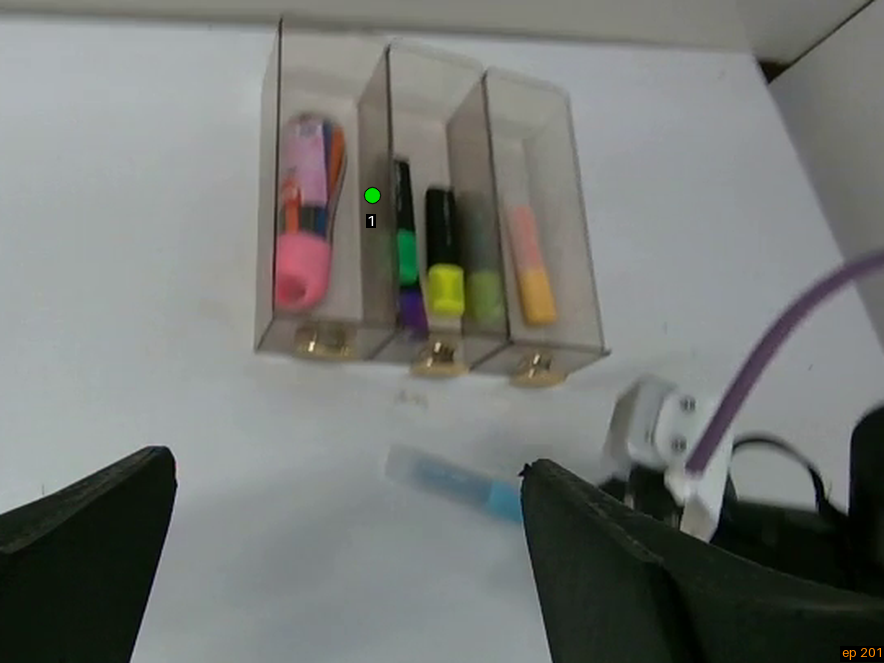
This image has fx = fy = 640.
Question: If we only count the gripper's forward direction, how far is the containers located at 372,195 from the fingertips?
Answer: ~33 centimetres.

